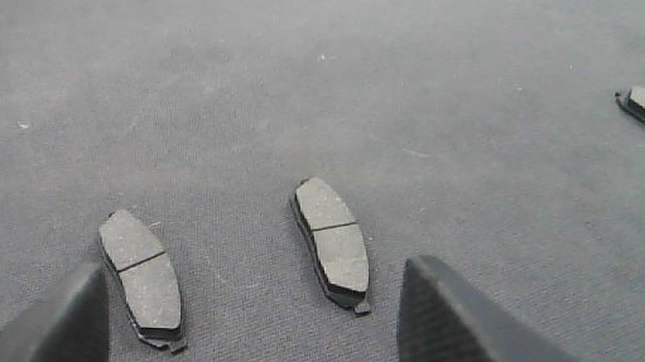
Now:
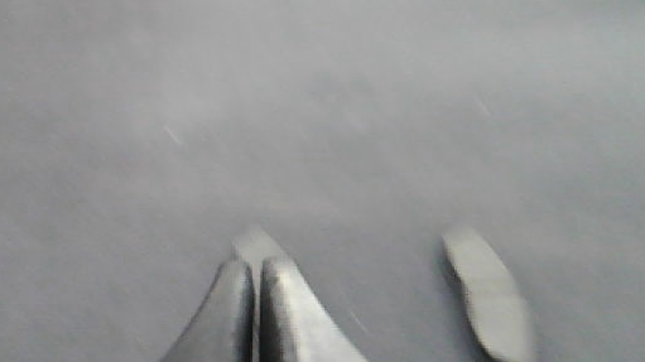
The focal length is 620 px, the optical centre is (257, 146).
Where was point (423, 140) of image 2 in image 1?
[270, 96]
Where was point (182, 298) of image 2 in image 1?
[47, 286]
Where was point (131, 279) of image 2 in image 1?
out of view
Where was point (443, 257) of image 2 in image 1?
[294, 204]
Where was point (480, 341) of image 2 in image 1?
[324, 273]
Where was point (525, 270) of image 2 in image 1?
[364, 204]
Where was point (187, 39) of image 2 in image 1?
[28, 19]
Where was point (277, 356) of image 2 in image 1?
on the gripper
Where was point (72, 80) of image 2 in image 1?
out of view
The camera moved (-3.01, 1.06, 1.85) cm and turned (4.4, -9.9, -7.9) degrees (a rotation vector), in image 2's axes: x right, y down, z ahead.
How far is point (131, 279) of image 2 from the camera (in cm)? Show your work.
Match in image 1: out of view, so can't triangulate
Estimated depth ≈ 39.9 cm
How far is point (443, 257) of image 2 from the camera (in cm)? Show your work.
Match in image 1: (294, 204)
Lens distortion: small
With the camera's turn undone = (294, 204) rotated by (-4.4, 9.9, 7.9) degrees = (392, 267)
Parallax in x = 392 - 443 = -51 px
Pixels from centre = 392 - 257 = 135 px
Depth = (focal length × move right - pixels from centre × move ahead) / parallax = (620 × (-3.01) - 135 × 1.85) / (-51) = (-1866.2 - 249.75) / (-51) = -2115.95 / (-51) = 41.5 cm
